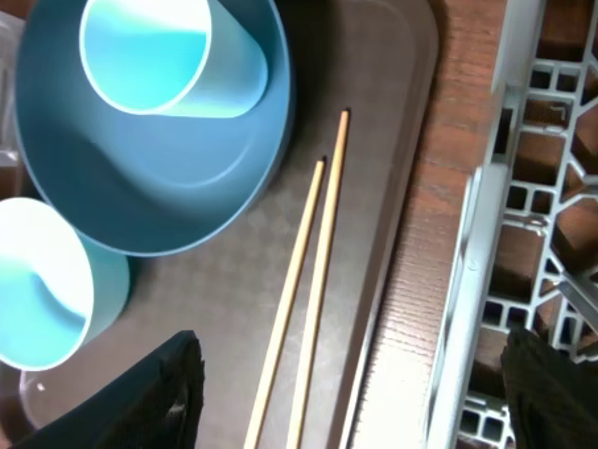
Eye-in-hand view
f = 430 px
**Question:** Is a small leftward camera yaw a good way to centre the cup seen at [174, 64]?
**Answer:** yes

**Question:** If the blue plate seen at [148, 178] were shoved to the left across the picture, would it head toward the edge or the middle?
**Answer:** the edge

